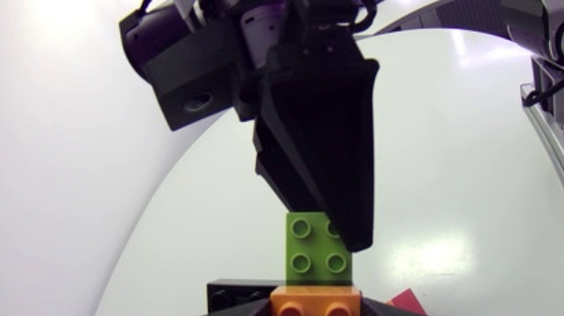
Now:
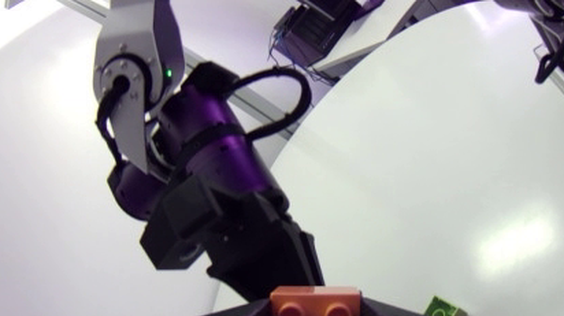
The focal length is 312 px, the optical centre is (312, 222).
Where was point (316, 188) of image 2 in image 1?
hidden
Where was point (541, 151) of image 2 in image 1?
[503, 166]
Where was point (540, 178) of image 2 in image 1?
[497, 187]
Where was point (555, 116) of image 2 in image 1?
[522, 143]
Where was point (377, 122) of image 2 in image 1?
hidden
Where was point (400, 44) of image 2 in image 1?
[387, 42]
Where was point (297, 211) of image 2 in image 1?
[242, 163]
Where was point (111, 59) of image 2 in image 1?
out of view
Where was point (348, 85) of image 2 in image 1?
hidden
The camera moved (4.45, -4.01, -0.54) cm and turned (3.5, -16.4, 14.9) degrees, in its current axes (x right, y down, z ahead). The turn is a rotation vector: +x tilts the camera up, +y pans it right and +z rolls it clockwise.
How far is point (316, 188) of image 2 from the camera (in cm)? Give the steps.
Same point in image 1: hidden, so can't triangulate
Depth ≈ 61.7 cm
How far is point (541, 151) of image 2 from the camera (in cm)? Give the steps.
Same point in image 1: (503, 166)
Lens distortion: too large to triangulate
Depth ≈ 24.3 cm
